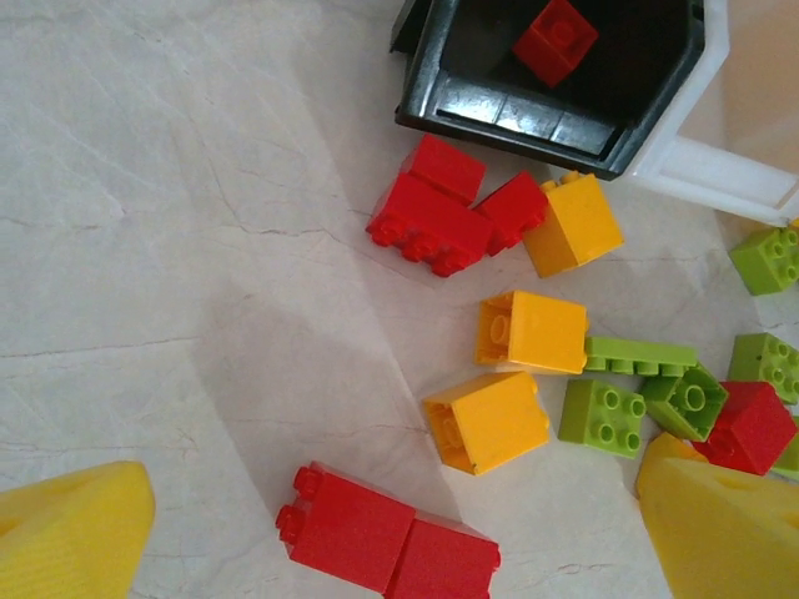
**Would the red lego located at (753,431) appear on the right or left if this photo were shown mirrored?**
left

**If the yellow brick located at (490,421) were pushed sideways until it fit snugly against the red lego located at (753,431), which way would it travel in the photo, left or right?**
right

